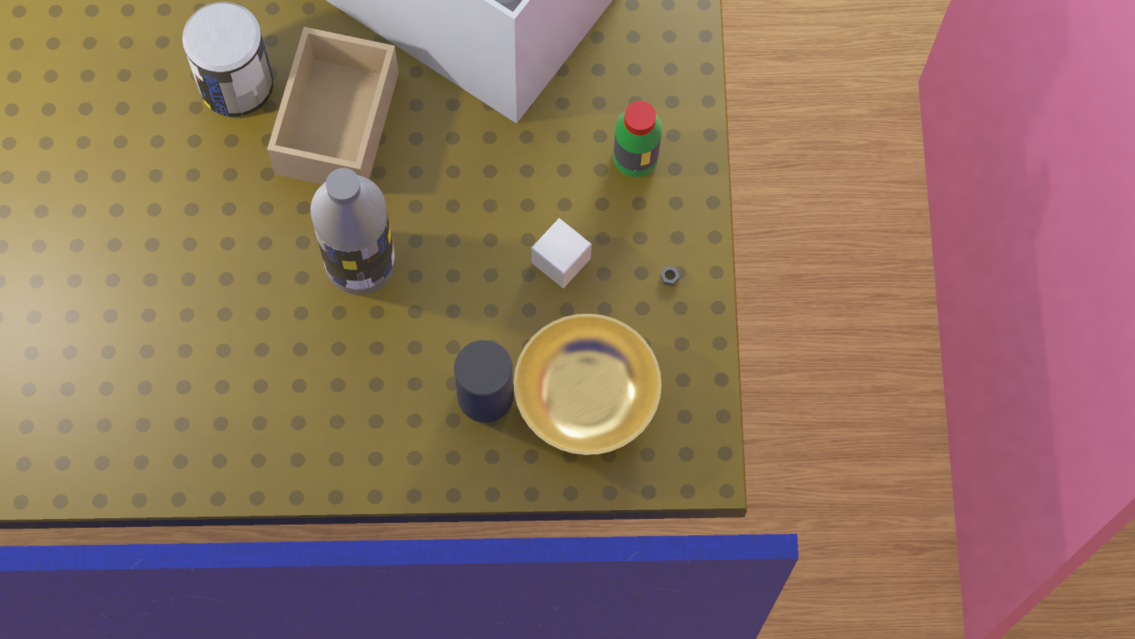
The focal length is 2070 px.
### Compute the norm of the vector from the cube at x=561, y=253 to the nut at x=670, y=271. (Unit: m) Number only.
0.11

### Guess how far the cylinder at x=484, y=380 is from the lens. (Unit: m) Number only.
1.88

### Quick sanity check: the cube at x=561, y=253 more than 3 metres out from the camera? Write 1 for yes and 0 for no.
0

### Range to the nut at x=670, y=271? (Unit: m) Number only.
2.00

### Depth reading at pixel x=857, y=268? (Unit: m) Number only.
2.78

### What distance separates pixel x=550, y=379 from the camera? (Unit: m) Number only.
1.96

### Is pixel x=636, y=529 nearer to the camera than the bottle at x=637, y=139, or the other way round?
bottle at x=637, y=139

